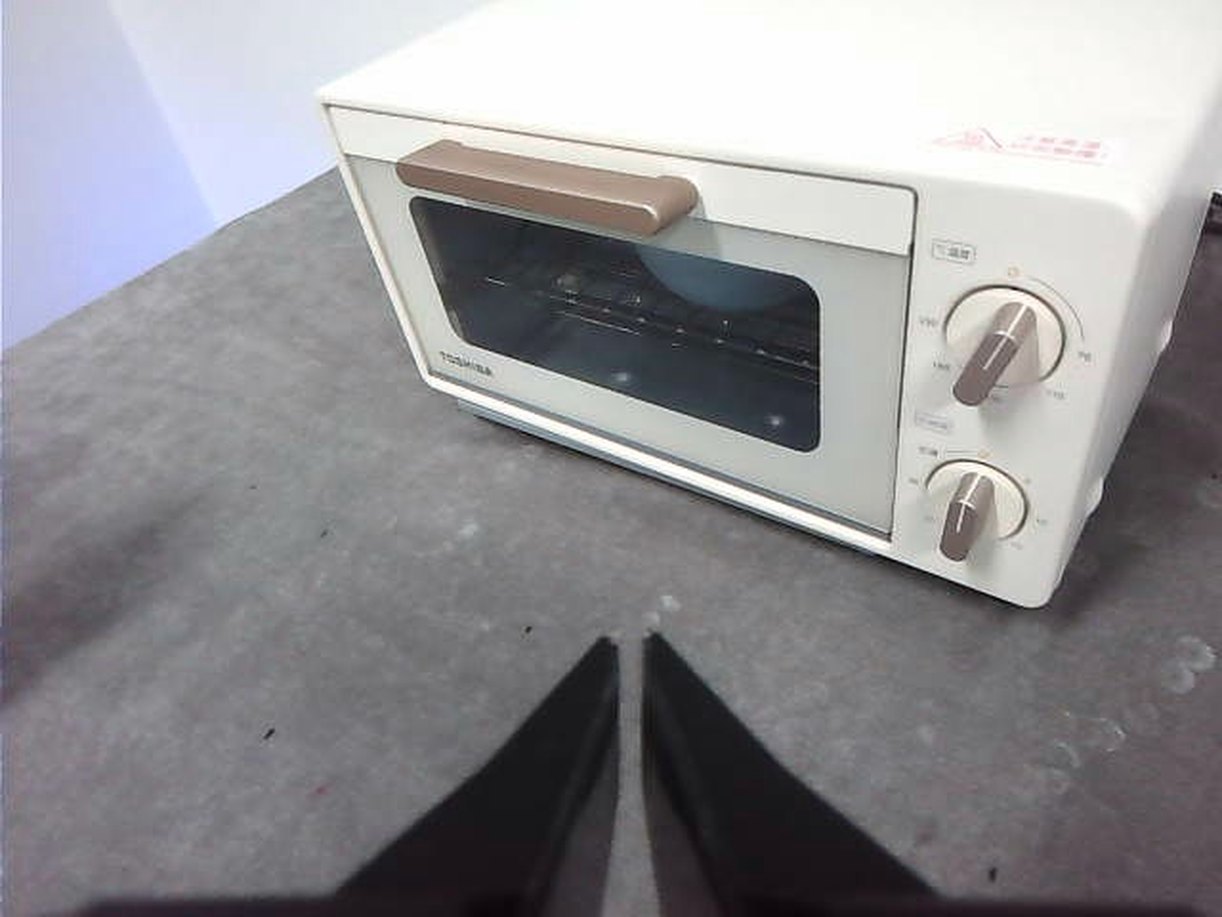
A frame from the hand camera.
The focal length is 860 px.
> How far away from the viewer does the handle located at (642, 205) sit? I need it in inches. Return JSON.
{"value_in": 11.9}
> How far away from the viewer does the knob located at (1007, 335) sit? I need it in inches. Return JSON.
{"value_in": 10.1}
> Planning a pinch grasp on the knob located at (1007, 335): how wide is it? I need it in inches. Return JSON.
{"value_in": 1.2}
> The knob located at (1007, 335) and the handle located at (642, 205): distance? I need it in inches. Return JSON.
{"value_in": 5.0}
